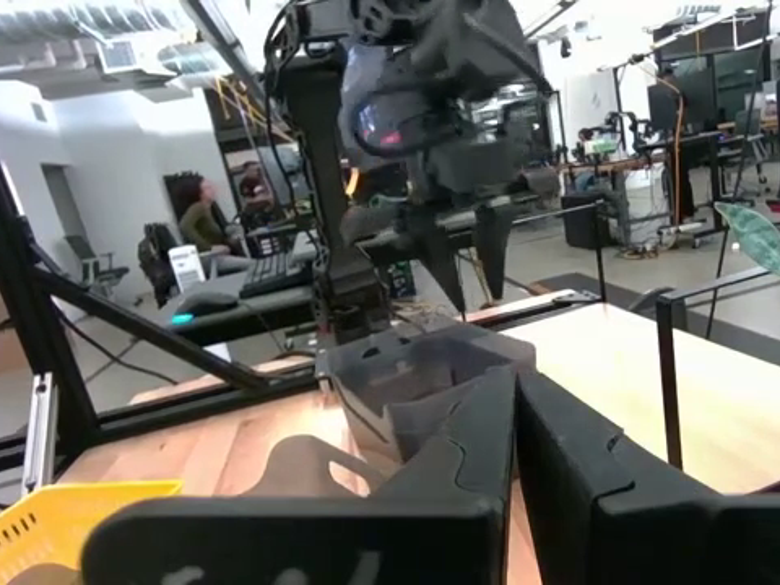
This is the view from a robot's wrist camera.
The approach-axis offset between the TCP and the shelf board at <732, 405> is twenty-seven centimetres.
To grasp the shelf board at <732, 405>, the jaws have to slide right.
To face the shelf board at <732, 405> head-on, the arm should shift in its camera frame down.
